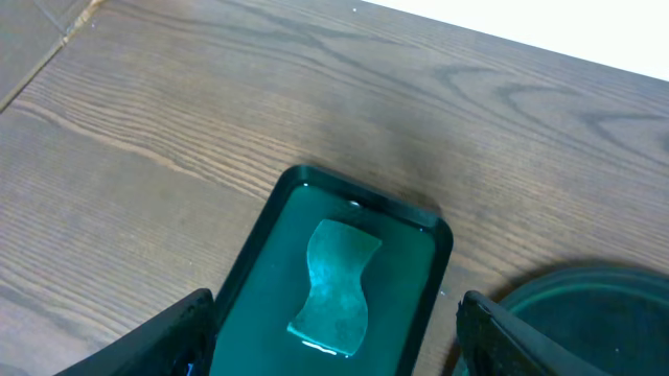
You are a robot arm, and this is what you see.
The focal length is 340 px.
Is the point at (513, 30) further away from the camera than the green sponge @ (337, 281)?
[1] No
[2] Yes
[2]
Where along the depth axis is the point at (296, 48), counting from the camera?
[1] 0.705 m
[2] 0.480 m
[2]
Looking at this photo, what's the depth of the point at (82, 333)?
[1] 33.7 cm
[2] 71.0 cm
[1]
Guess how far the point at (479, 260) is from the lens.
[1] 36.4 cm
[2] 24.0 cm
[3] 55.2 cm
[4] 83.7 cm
[1]
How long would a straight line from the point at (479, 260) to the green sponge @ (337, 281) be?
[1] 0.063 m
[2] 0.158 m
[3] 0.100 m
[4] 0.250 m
[2]
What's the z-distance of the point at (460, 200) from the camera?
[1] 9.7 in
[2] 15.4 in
[2]
